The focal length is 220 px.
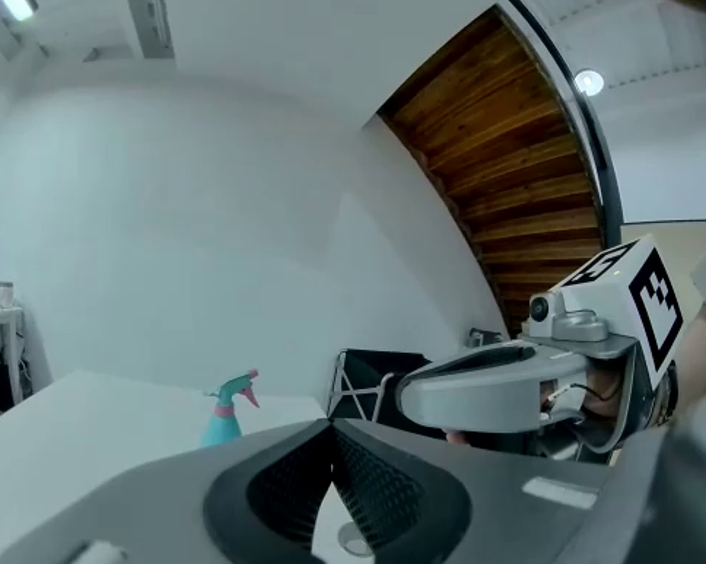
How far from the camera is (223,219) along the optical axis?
3.787 feet

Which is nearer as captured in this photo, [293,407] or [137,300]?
[293,407]

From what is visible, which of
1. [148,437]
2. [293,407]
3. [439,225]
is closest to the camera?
[148,437]

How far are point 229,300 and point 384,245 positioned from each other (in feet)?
3.774

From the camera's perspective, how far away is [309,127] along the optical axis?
4.700 ft

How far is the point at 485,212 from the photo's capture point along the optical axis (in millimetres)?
1839

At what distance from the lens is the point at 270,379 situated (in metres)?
1.229

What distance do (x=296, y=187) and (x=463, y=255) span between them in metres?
1.699

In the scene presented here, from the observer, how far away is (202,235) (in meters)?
1.093

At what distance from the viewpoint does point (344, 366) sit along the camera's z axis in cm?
137.0

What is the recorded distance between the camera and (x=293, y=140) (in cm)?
137.3

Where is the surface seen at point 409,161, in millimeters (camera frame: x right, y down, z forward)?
(502, -1074, 1854)

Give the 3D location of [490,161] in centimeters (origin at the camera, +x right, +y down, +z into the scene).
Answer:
(110.0, -98.7, 155.6)

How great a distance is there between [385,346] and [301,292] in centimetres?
78.6

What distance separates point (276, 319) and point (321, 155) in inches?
46.28

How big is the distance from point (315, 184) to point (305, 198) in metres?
0.136

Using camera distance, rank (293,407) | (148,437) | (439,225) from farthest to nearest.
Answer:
(439,225), (293,407), (148,437)

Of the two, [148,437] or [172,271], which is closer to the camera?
[148,437]

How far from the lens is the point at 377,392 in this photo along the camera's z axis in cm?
100.4

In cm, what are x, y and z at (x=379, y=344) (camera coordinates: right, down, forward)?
(21.1, 47.5, 162.9)

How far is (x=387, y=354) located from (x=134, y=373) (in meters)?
1.706

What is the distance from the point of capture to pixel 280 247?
51.61 inches
